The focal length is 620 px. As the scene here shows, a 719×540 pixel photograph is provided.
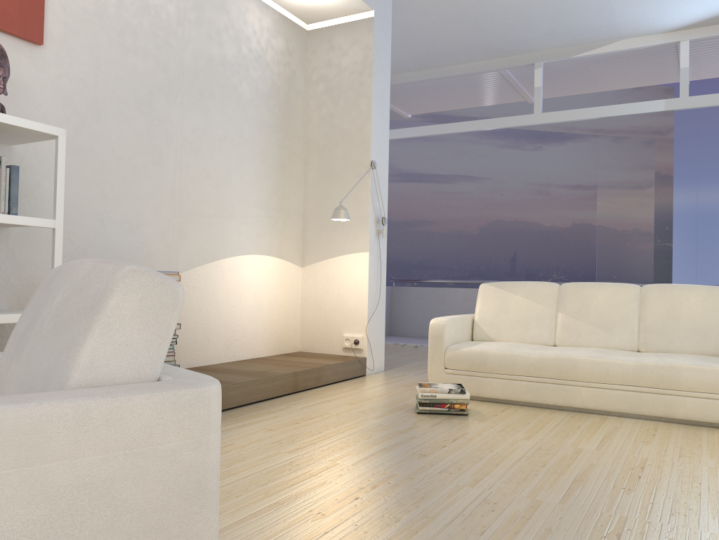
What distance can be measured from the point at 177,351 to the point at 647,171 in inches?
208

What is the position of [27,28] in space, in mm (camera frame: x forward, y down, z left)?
(3419, -1324, 1822)

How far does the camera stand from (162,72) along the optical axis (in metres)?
4.32

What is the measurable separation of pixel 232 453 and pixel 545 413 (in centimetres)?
212

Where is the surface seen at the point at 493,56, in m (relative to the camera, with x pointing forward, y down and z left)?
(7.53, -2.58, -1.62)

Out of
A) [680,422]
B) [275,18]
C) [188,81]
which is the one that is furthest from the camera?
[275,18]

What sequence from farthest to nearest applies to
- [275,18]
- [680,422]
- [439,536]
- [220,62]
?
[275,18], [220,62], [680,422], [439,536]

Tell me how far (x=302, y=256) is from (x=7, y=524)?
476 centimetres

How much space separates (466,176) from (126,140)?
9171 millimetres

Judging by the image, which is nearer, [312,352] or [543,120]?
[312,352]

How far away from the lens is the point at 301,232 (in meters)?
5.82

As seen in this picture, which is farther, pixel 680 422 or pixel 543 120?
pixel 543 120

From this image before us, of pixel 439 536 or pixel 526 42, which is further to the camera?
pixel 526 42

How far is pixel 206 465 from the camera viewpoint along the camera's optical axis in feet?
4.52

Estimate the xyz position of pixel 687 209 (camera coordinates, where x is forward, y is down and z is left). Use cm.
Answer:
(660, -64, -348)

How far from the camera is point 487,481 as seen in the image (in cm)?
259

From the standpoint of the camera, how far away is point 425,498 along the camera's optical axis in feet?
7.78

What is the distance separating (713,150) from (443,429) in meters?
4.90

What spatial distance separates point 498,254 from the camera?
1250 cm

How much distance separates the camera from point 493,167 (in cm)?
1251

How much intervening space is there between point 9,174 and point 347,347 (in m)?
3.21

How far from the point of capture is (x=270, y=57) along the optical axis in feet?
17.7

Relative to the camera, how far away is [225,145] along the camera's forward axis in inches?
192
